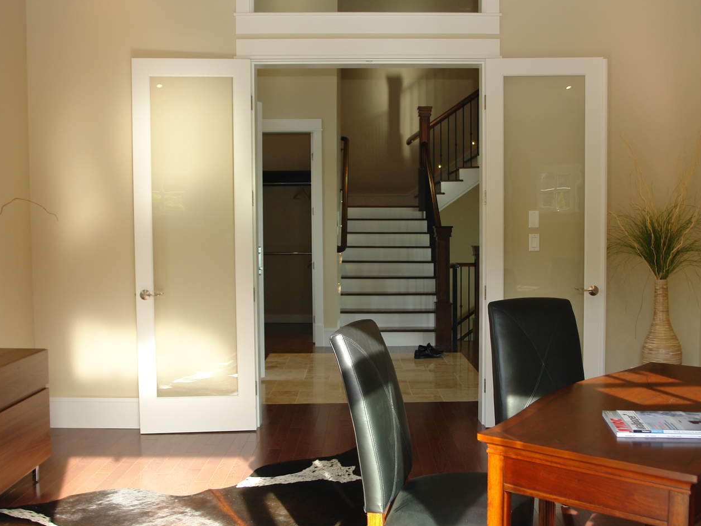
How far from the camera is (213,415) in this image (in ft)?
13.6

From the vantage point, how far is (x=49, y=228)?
426cm

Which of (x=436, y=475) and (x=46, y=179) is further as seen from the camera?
(x=46, y=179)

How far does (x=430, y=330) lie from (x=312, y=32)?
159 inches

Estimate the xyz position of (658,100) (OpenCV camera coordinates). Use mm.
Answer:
(2017, -1060, 4079)

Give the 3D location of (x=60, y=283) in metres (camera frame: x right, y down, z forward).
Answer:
(-1.90, 0.14, 4.27)

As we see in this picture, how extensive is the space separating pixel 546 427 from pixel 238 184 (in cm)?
287

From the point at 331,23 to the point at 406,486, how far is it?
309 cm

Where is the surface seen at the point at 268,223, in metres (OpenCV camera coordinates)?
(-1.18, -0.56, 9.21)

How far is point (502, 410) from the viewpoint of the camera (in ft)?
7.91

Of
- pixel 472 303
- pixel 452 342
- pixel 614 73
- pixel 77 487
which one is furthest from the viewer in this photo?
pixel 472 303

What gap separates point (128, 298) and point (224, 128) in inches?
50.4

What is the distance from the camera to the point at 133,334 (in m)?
4.25

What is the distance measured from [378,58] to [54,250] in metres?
2.46

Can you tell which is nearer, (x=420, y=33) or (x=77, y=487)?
(x=77, y=487)

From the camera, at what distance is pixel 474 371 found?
5758 millimetres

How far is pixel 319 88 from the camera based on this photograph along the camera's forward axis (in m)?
6.93

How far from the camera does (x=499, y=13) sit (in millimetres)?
4089

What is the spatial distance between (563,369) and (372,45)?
2.52m

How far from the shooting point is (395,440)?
6.46 ft

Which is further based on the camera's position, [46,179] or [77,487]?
[46,179]

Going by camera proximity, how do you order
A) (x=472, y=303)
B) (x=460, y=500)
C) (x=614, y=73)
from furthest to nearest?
(x=472, y=303) > (x=614, y=73) > (x=460, y=500)

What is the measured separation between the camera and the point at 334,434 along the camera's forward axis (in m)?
4.01
